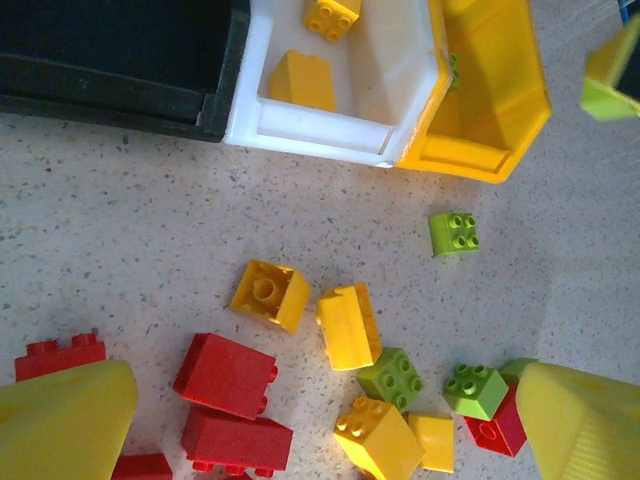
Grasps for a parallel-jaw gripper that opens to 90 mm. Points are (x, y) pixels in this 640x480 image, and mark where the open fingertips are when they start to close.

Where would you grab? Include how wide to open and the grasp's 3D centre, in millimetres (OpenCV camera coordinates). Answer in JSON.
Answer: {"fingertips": [[416, 228], [478, 254]], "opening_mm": 70, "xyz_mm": [106, 2, 318]}

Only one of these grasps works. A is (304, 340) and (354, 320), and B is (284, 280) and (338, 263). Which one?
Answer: A

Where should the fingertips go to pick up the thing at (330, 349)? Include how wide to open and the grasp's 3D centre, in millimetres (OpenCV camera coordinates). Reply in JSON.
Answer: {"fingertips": [[325, 276], [342, 379]], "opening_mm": 65, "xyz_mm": [9, 56, 248]}

